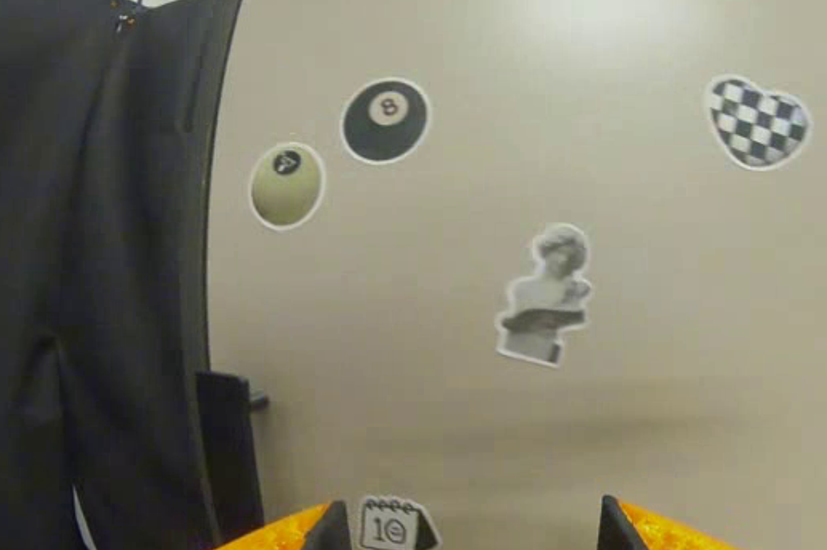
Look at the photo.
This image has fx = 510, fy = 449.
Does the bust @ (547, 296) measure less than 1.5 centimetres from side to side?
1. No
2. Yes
1
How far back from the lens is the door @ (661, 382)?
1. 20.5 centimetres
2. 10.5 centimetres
1
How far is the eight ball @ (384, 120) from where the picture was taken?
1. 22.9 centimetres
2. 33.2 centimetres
1
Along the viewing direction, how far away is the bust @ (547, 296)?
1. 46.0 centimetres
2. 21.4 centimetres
2
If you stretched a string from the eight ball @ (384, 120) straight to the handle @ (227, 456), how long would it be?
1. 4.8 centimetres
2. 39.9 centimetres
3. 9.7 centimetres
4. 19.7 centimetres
4
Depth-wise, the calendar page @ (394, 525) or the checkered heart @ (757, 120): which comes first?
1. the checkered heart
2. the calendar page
1
